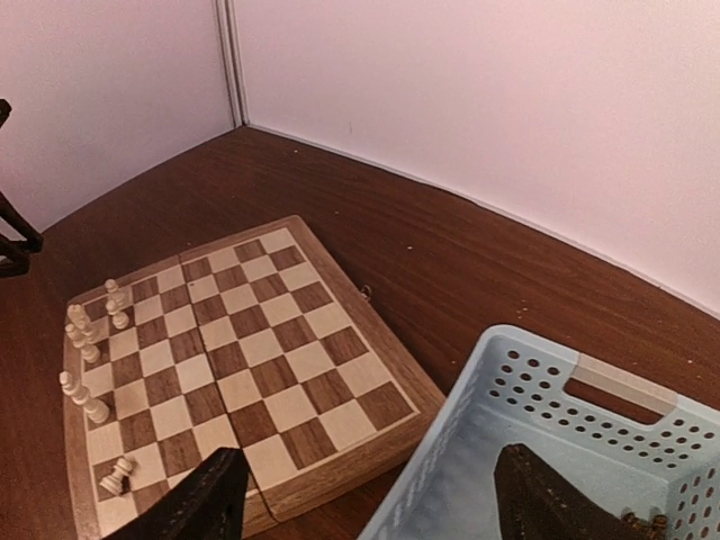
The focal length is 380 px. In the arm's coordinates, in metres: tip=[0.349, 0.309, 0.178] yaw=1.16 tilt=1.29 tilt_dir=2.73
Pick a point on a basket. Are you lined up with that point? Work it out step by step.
Basket: at (509, 398)
Where the gripper would land if lowered straight down: (375, 528)
Error right in the image ≈ 0.099 m
Error up in the image ≈ 0.098 m
Image right, in the arm's axes = (cos(yaw), sin(yaw)) = (cos(1.16), sin(1.16)) = (0.399, 0.917)
Image up, in the arm's axes = (-sin(yaw), cos(yaw)) = (-0.917, 0.399)
Move = error right * image right + error up * image up = 0.099 * (0.399, 0.917) + 0.098 * (-0.917, 0.399) = (-0.050, 0.130) m
New position = tip + move = (0.349, 0.309) + (-0.050, 0.130) = (0.299, 0.439) m
Length of the move = sqrt((-0.050)^2 + 0.130^2) = 0.139 m
Lined up (within 0.02 m)? 0.139 >= 0.02, so no
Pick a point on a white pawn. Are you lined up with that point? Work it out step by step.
White pawn: at (120, 320)
Where the gripper would land if lowered straight down: (375, 528)
Error right in the image ≈ -0.230 m
Error up in the image ≈ 0.166 m
Image right, in the arm's axes = (cos(yaw), sin(yaw)) = (cos(1.16), sin(1.16)) = (0.399, 0.917)
Image up, in the arm's axes = (-sin(yaw), cos(yaw)) = (-0.917, 0.399)
Move = error right * image right + error up * image up = -0.230 * (0.399, 0.917) + 0.166 * (-0.917, 0.399) = (-0.244, -0.145) m
New position = tip + move = (0.349, 0.309) + (-0.244, -0.145) = (0.105, 0.164) m
Length of the move = sqrt((-0.244)^2 + (-0.145)^2) = 0.284 m
Lined up (within 0.02 m)? 0.284 >= 0.02, so no
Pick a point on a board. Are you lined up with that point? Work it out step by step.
Board: at (251, 349)
Where the gripper would land if lowered straight down: (375, 528)
Error right in the image ≈ -0.097 m
Error up in the image ≈ 0.147 m
Image right, in the arm's axes = (cos(yaw), sin(yaw)) = (cos(1.16), sin(1.16)) = (0.399, 0.917)
Image up, in the arm's axes = (-sin(yaw), cos(yaw)) = (-0.917, 0.399)
Move = error right * image right + error up * image up = -0.097 * (0.399, 0.917) + 0.147 * (-0.917, 0.399) = (-0.174, -0.030) m
New position = tip + move = (0.349, 0.309) + (-0.174, -0.030) = (0.175, 0.279) m
Length of the move = sqrt((-0.174)^2 + (-0.030)^2) = 0.177 m
Lined up (within 0.02 m)? 0.177 >= 0.02, so no
